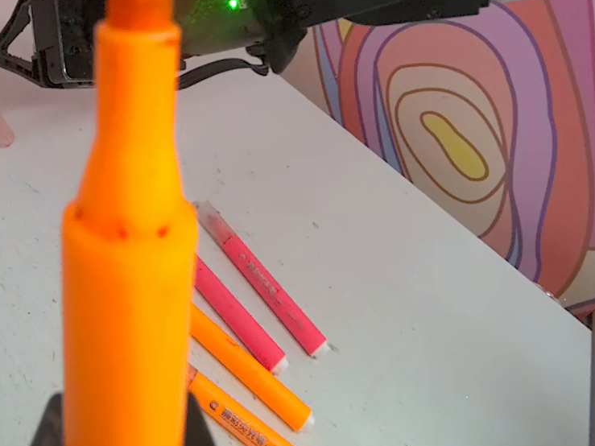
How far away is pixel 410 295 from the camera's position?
0.556 metres

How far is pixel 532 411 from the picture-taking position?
54.4 centimetres

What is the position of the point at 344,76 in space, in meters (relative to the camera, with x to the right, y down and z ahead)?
(0.058, -0.184, 0.762)

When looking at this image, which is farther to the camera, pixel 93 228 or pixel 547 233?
pixel 547 233

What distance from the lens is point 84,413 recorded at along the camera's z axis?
63mm

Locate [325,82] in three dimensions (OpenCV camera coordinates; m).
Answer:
(0.035, -0.181, 0.774)

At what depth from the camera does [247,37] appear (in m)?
0.270

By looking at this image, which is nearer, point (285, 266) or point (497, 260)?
point (285, 266)

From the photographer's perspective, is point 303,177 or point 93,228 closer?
point 93,228

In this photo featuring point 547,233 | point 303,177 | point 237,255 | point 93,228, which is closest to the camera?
point 93,228

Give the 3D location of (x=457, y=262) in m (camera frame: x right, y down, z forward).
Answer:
(0.148, 0.030, 0.645)

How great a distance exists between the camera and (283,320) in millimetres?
430

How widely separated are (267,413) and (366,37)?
1.644ft

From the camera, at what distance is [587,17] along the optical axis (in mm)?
648

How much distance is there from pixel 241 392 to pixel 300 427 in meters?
0.038

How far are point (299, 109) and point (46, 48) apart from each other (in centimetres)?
43.1

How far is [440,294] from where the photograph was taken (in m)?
0.585

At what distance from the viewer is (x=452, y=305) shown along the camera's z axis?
1.910 ft

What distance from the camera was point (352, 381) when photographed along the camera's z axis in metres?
0.437

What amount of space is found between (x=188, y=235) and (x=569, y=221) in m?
0.731

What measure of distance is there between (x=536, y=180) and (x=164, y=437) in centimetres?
71.3

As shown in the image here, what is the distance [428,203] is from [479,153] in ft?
0.296

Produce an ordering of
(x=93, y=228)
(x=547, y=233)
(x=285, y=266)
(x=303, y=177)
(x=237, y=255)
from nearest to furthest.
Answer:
1. (x=93, y=228)
2. (x=237, y=255)
3. (x=285, y=266)
4. (x=303, y=177)
5. (x=547, y=233)
